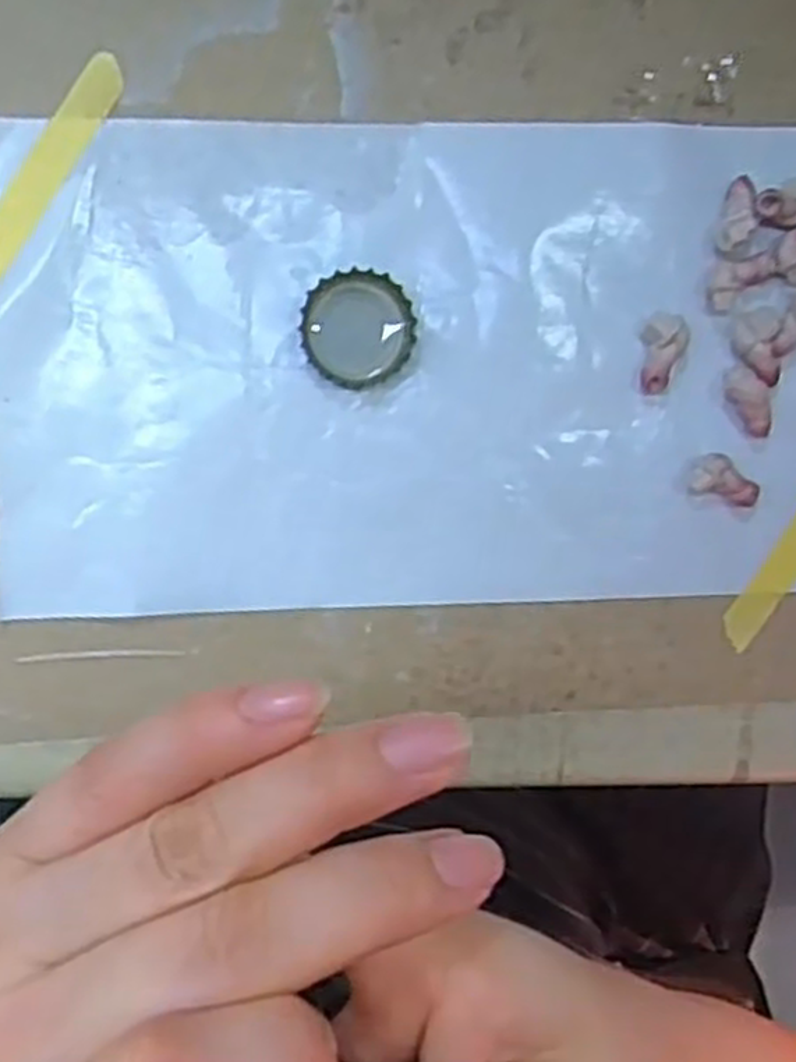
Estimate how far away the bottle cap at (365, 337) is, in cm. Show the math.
Opposite edges: (356, 268), (356, 390)
Actual size ≈ 3.0 cm
Size in the image = 390 − 268 = 122 px
Focal length ≈ 1050 px
Distance from the camera = focal length × actual size ÷ size in the image = 1050 × 3.0 ÷ 122 = 25.8 cm
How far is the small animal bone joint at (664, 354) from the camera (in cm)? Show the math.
Opposite edges: (664, 313), (662, 393)
Actual size ≈ 2.0 cm
Size in the image = √((664 − 662)² + (393 − 313)²) = 80 px
Distance from the camera = focal length × actual size ÷ size in the image = 1050 × 2.0 ÷ 80 = 26.2 cm
